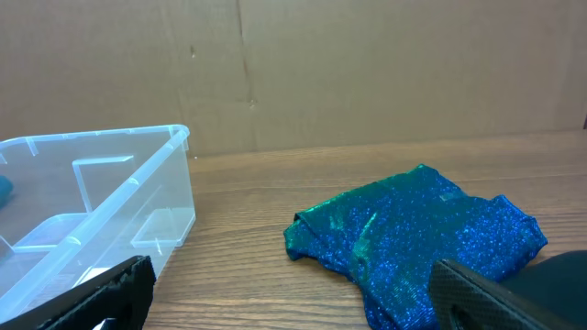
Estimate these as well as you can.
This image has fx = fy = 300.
Lateral offset, tool tip to the sparkly blue-green fabric at (404, 223)? Report lengths in centimetres. Use signs: + is right.
+12.4

